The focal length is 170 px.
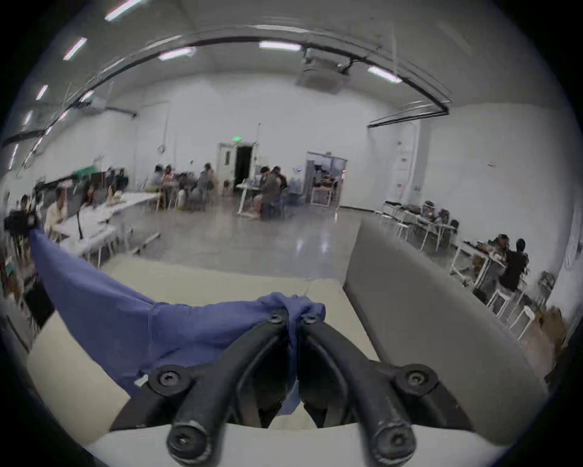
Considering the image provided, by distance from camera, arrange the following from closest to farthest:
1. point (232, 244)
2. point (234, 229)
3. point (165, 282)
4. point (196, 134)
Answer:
point (165, 282)
point (232, 244)
point (234, 229)
point (196, 134)

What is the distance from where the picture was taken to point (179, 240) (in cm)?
257.6

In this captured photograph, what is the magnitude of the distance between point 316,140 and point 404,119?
3413 millimetres

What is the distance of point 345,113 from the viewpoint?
5733mm

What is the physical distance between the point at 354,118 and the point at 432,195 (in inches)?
175.56

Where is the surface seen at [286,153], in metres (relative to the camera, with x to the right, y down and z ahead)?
(-0.191, -3.094, 6.233)

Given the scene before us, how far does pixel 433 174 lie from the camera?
511.6 cm

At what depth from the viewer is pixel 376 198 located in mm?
7155

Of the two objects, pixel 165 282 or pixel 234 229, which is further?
pixel 234 229

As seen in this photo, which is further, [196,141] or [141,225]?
[196,141]

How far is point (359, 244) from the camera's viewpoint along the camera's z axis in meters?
1.05

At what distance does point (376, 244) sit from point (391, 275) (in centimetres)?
21.2

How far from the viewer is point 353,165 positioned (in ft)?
21.62

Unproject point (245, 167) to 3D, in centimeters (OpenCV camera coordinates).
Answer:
(-182.4, -259.0, 635.0)

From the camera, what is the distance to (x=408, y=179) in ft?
19.19

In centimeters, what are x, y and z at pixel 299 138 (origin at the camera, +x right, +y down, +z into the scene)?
(30.4, -368.7, 604.8)

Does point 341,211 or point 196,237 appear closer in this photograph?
point 196,237

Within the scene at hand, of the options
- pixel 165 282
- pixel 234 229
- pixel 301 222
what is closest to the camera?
pixel 165 282

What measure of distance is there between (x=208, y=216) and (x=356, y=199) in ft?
19.62

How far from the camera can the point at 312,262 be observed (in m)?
2.58

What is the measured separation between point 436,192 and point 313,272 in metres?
6.34

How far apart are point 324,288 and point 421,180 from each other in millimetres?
7308

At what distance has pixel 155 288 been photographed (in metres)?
0.85
